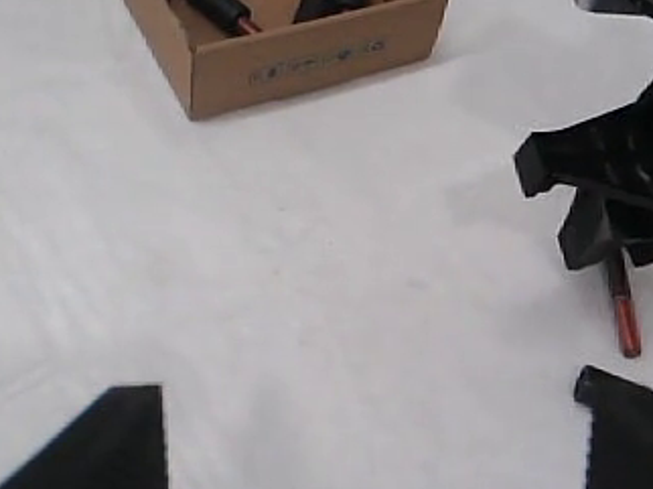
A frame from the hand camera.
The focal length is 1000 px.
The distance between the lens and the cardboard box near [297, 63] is 0.521 meters.
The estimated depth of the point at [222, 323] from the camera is 0.462 meters.
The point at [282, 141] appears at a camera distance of 0.527 meters.
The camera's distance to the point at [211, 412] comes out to 0.437 meters.
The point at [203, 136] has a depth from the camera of 0.522 meters.
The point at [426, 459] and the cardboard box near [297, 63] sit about 0.213 meters from each other.
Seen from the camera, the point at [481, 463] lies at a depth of 0.441 meters.
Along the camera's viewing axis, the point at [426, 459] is 0.439 meters out.
